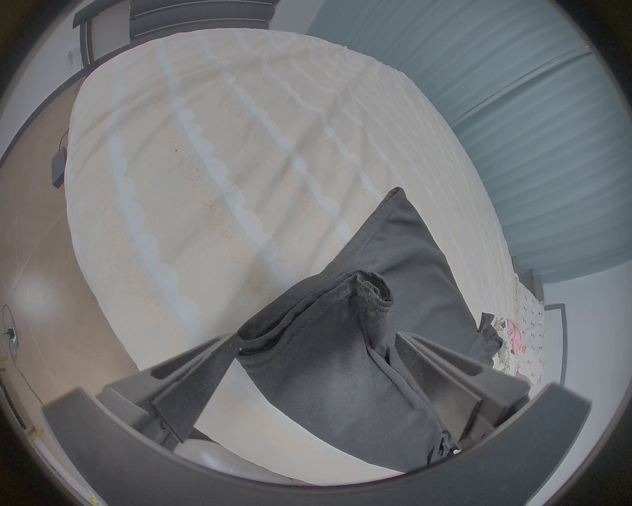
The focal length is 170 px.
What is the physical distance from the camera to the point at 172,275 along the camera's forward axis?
0.325ft

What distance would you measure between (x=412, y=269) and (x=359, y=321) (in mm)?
103

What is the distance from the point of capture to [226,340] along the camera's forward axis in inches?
3.15

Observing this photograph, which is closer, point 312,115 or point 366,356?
point 366,356

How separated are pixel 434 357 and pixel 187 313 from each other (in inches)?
5.73

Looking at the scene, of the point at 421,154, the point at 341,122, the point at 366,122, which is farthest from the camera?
the point at 421,154

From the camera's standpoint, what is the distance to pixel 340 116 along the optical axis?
215 mm

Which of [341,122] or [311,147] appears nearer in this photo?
[311,147]

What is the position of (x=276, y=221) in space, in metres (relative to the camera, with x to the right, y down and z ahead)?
(-0.033, -0.026, 0.141)

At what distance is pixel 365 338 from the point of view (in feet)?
0.486

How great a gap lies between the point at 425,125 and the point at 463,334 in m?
0.612

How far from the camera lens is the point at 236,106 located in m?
0.146

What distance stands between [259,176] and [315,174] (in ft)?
0.192

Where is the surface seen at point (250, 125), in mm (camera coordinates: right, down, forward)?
(-68, -135, 149)

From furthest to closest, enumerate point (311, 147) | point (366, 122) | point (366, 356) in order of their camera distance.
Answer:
point (366, 122), point (311, 147), point (366, 356)

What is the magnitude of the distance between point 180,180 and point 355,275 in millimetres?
170

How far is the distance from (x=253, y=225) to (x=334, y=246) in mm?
76

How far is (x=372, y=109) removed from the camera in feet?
0.887

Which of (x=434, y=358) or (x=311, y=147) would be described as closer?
(x=434, y=358)

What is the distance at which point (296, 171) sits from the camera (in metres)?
0.160

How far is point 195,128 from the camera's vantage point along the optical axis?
0.401ft

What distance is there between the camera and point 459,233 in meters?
0.315

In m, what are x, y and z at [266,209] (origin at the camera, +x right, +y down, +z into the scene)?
(-0.041, -0.037, 0.140)
